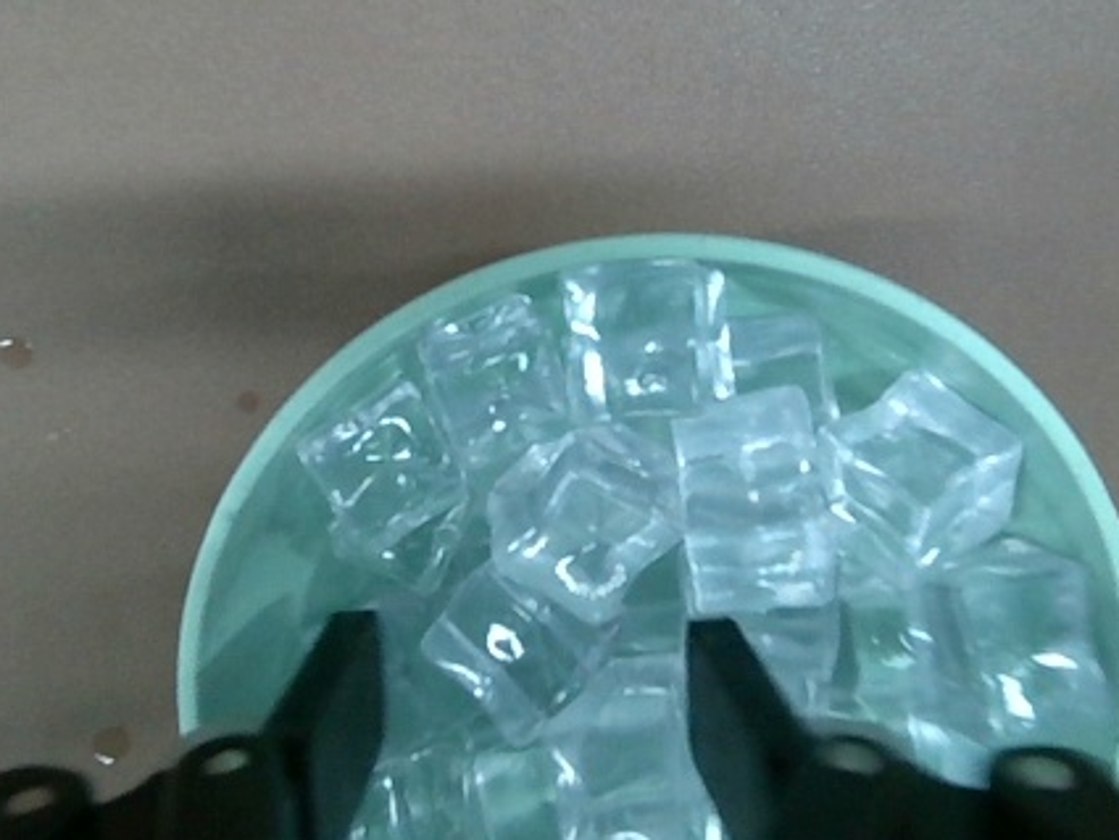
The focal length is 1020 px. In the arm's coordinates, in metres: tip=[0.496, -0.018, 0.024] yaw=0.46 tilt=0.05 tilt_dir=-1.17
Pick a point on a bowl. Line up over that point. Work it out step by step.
Bowl: pixel (285, 472)
Spot straight below the gripper: (539, 659)
Error right in the picture ≈ -0.035 m
Error up in the picture ≈ 0.035 m
Picture right, in the arm's axes = (cos(yaw), sin(yaw)) = (cos(0.46), sin(0.46)) = (0.896, 0.444)
Picture up, in the arm's axes = (-sin(yaw), cos(yaw)) = (-0.444, 0.896)
Move = error right × picture right + error up × picture up = -0.035 × (0.896, 0.444) + 0.035 × (-0.444, 0.896) = (-0.047, 0.016) m
Target = tip + move = (0.496, -0.018) + (-0.047, 0.016) = (0.449, -0.002) m
Length of the move = √((-0.047)² + 0.016²) = 0.050 m
Lined up already (within 0.02 m)? 0.050 ≥ 0.02, so no
